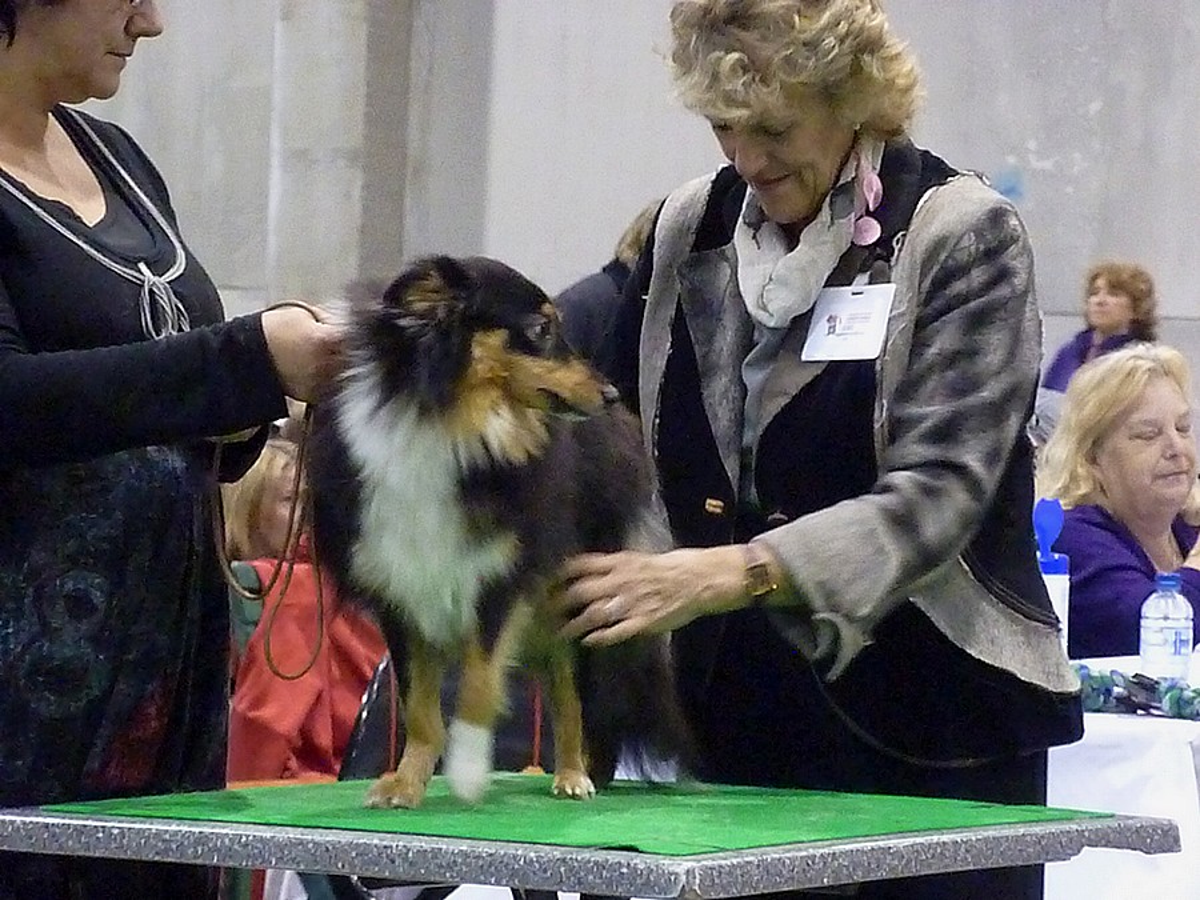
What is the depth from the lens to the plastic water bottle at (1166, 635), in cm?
660.9
